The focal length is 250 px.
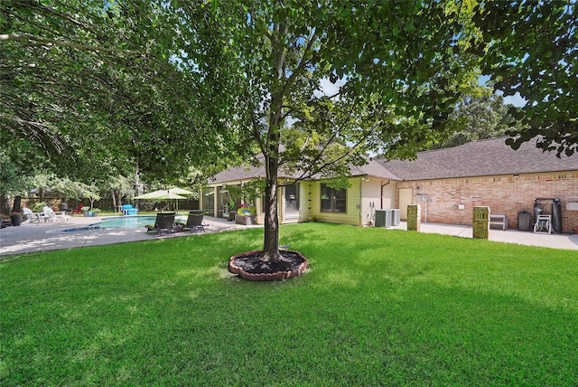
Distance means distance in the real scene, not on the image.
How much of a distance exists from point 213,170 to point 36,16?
15.3 ft

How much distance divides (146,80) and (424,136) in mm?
4787

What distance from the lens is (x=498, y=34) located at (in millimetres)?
2305

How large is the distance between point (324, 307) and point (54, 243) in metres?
10.3

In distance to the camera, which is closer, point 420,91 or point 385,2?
point 385,2

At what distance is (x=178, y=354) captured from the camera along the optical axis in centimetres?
281

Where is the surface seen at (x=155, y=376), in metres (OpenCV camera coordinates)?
(-1.33, 1.83, 2.49)

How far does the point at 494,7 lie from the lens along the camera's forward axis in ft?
7.39

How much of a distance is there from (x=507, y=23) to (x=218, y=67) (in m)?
3.53

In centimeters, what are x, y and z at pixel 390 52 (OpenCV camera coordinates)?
(112, -155, 275)

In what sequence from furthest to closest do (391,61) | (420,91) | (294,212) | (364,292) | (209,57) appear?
1. (294,212)
2. (364,292)
3. (209,57)
4. (420,91)
5. (391,61)

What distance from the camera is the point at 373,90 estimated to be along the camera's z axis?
2834mm

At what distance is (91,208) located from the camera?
21.9m

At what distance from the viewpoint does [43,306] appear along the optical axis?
4016mm

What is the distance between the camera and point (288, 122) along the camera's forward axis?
7.75m

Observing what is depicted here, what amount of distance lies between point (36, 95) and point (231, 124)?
9.72 ft

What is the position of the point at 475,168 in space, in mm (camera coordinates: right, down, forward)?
(10702, -1425, 14266)

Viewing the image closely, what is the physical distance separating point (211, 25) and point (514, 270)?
7.86 m

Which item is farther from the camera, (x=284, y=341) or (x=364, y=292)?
(x=364, y=292)

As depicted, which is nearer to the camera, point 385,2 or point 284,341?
point 385,2

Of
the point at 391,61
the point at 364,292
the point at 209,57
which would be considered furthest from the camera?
the point at 364,292

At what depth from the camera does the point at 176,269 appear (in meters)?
5.92

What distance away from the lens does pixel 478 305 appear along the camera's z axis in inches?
159
